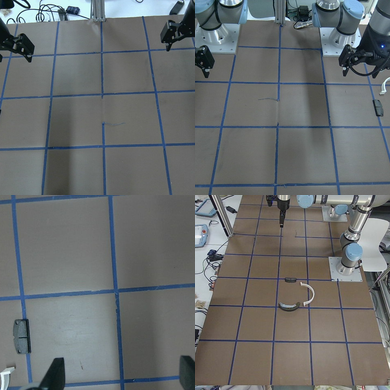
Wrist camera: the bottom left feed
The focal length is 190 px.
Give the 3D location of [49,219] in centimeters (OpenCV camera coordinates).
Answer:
(-12.0, -18.0, 47.4)

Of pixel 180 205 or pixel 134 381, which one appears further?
pixel 134 381

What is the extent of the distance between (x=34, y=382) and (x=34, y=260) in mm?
319

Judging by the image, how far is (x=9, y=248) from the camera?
1.584 ft

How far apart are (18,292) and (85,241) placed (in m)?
0.214

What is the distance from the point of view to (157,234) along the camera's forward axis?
0.464m

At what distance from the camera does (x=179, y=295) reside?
471 mm

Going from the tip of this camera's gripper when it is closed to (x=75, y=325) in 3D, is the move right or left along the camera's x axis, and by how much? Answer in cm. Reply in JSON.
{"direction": "left", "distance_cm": 7.6}

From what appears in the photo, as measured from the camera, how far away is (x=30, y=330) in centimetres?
49.4

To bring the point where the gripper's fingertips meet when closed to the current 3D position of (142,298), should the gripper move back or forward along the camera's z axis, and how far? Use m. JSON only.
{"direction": "forward", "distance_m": 0.316}

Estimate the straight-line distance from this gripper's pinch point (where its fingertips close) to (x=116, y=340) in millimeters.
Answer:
335

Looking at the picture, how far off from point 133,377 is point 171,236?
37.8 cm

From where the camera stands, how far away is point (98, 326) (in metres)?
0.486

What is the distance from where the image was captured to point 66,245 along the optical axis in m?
0.476

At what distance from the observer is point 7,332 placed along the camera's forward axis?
497 mm

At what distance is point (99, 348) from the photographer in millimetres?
489

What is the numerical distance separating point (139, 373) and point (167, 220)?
0.398 metres

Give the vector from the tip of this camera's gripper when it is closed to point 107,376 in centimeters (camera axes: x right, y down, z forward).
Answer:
(0.6, 16.4, 33.4)

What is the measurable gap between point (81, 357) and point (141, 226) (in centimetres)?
36.8

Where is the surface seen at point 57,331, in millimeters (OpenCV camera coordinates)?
(-103, 101, 491)

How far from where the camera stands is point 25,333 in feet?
1.590

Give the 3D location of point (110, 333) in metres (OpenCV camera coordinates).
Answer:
(0.034, 0.107, 0.485)

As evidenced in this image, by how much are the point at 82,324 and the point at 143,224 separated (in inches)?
11.61
